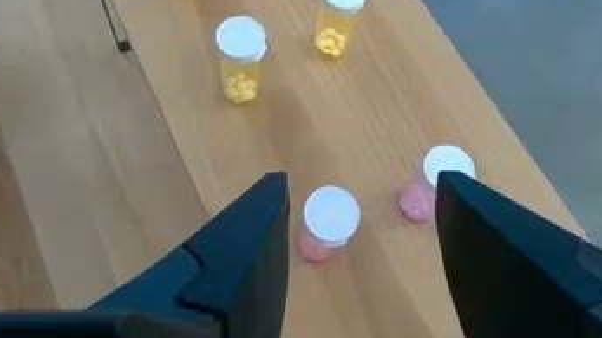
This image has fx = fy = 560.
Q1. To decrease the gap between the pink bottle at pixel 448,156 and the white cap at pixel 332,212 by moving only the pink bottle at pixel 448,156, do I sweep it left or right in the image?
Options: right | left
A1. left

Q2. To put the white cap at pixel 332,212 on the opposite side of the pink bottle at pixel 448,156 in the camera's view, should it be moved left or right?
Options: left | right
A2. right

